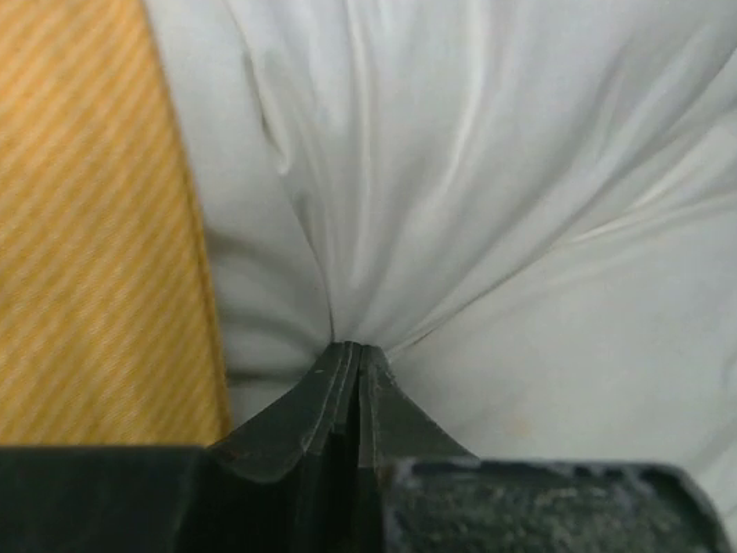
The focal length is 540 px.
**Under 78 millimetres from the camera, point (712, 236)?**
No.

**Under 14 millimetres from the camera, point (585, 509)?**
No.

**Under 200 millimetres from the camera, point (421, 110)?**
Yes.

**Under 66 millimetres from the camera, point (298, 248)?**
No.

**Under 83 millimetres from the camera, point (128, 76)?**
No.

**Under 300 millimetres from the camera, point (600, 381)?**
Yes.

